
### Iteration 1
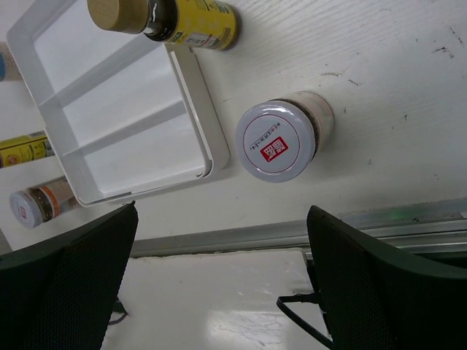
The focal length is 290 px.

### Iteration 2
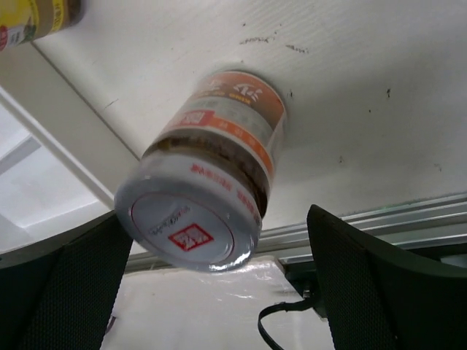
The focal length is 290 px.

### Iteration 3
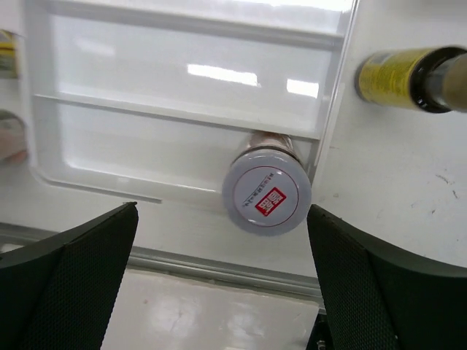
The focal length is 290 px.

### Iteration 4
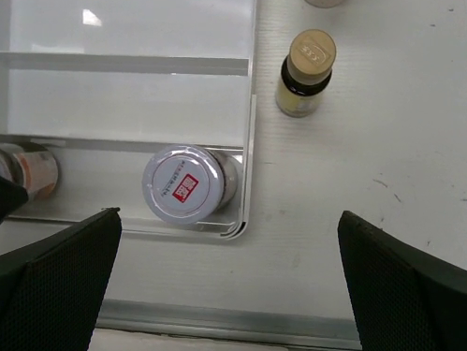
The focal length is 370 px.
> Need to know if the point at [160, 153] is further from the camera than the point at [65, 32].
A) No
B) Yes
A
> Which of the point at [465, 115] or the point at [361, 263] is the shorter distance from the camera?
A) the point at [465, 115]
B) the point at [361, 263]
B
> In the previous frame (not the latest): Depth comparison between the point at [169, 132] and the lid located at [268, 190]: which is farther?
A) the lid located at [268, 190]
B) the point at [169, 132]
B
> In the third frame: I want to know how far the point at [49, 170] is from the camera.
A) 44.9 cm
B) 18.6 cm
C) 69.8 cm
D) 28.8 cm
D
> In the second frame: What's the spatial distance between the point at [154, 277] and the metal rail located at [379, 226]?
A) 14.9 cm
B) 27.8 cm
B
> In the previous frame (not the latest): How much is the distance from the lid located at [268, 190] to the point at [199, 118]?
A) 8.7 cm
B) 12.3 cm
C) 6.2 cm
B
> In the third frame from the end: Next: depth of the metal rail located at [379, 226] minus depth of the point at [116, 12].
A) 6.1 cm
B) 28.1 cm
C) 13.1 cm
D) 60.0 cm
A
